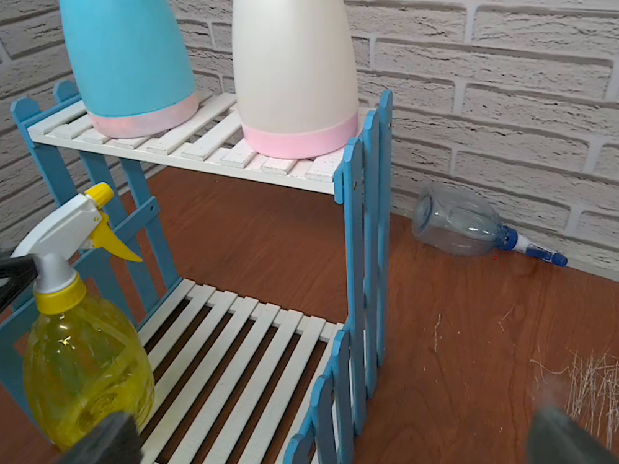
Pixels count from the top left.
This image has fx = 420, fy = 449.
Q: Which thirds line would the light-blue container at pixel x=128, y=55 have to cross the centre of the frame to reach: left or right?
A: Right.
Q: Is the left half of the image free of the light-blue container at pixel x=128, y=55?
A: No.
